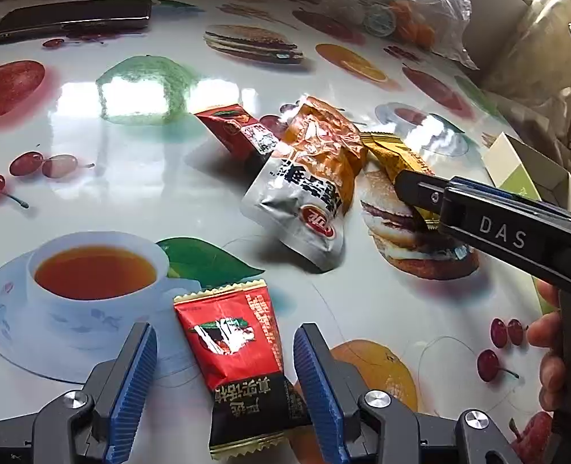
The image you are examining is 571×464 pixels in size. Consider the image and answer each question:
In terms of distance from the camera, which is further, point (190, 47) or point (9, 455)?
point (190, 47)

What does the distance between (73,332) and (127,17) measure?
0.278m

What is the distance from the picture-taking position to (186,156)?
17.9cm

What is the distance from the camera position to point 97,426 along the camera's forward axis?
62 mm

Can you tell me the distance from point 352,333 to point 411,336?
3.4 centimetres

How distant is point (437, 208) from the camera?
17.0 cm

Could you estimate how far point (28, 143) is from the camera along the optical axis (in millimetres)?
152

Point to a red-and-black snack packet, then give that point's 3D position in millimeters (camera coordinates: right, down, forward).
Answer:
(239, 362), at (-15, 44, 112)

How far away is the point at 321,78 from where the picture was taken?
0.282 m

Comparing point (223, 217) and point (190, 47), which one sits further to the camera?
point (190, 47)

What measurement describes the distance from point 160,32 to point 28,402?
29.8 centimetres

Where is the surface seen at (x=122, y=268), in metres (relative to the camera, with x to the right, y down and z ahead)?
(-0.066, 0.015, 0.132)

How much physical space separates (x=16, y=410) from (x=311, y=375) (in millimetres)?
105

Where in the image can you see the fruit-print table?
(122, 157)

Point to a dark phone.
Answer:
[71,17]

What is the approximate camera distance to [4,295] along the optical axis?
106 millimetres

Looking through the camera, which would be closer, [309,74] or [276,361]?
[276,361]

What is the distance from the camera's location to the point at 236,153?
7.12 inches

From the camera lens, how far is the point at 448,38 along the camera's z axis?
0.407 metres

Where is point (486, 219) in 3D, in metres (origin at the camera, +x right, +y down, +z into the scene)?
(0.077, -0.005, 0.118)
